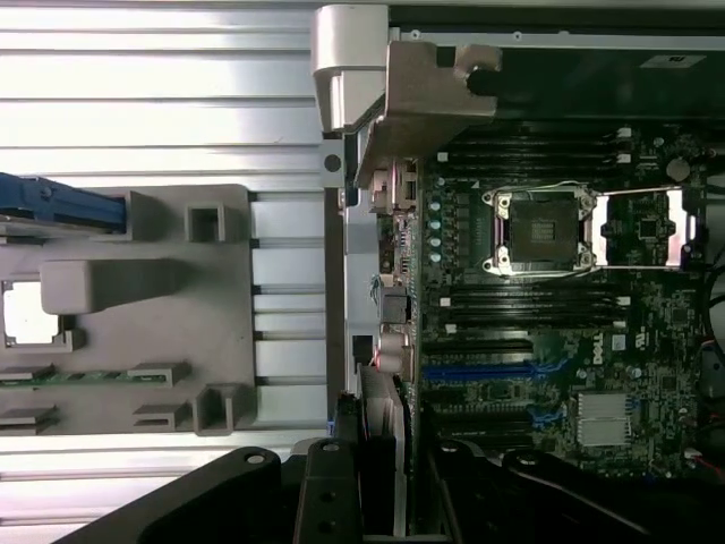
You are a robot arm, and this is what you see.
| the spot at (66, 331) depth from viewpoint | 14.3 inches. |
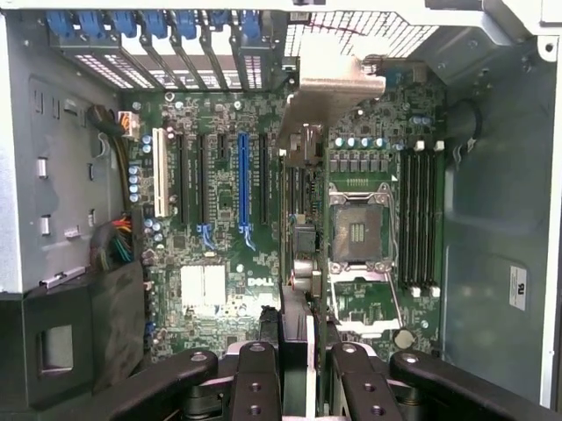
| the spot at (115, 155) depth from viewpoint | 13.2 inches. |
